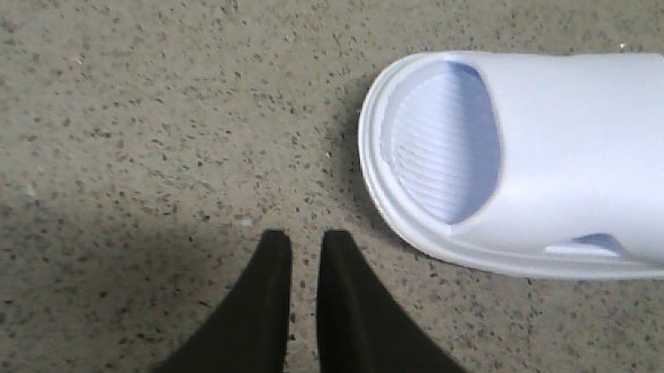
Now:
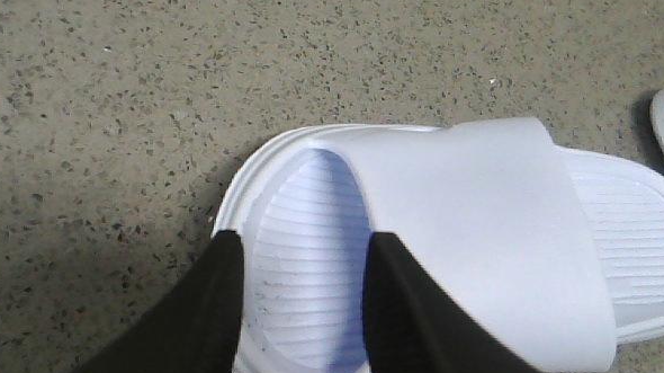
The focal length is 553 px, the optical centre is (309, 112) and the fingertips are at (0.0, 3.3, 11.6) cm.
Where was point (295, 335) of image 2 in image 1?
[423, 189]
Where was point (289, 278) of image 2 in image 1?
[420, 152]
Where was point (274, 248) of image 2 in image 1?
[409, 126]
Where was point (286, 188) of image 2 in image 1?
[422, 88]
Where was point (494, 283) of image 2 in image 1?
[603, 163]
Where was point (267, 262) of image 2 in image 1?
[403, 134]
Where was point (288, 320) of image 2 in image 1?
[418, 178]
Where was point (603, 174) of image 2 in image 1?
out of view
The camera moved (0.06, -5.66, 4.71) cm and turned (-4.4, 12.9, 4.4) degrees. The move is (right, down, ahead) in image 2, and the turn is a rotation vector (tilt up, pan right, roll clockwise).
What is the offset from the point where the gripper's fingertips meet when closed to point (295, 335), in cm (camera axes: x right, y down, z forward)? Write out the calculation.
Match in image 1: (423, 189)
Lens distortion: small
Corrected for the turn = (423, 189) rotated by (4.4, -12.9, -4.4) degrees = (300, 141)
Parallax in y = 141 - 335 = -194 px
Pixels from centre = 141 - 112 = 29 px
Depth = (focal length × move down - pixels from centre × move ahead) / parallax = (553 × (-5.66) - 29 × 4.71) / (-194) = (-3129.98 - 136.59) / (-194) = -3266.57 / (-194) = 16.8 cm
Right of the camera = (x - centre x) × depth / focal length = (295 - 309) × 16.8 / 553 = -0.4 cm
Down from the camera = (y - centre y) × depth / focal length = (335 - 112) × 16.8 / 553 = 6.8 cm
Offset = (right, down, depth) - fingertips = (-0.4, 6.8, 16.8) - (0.0, 3.3, 11.6) = (-0.4, 3.5, 5.2) cm
Between the fingers? no
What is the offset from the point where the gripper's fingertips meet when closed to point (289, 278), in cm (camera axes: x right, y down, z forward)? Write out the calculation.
Match in image 1: (420, 152)
Lens distortion: small
Corrected for the turn = (420, 152) rotated by (4.4, -12.9, -4.4) degrees = (295, 105)
Parallax in y = 105 - 278 = -173 px
Pixels from centre = 105 - 112 = -7 px
Depth = (focal length × move down - pixels from centre × move ahead) / parallax = (553 × (-5.66) - (-7) × 4.71) / (-173) = (-3129.98 - (-32.97)) / (-173) = -3097.01 / (-173) = 17.9 cm
Right of the camera = (x - centre x) × depth / focal length = (289 - 309) × 17.9 / 553 = -0.6 cm
Down from the camera = (y - centre y) × depth / focal length = (278 - 112) × 17.9 / 553 = 5.4 cm
Offset = (right, down, depth) - fingertips = (-0.6, 5.4, 17.9) - (0.0, 3.3, 11.6) = (-0.6, 2.1, 6.3) cm
Between the fingers? no
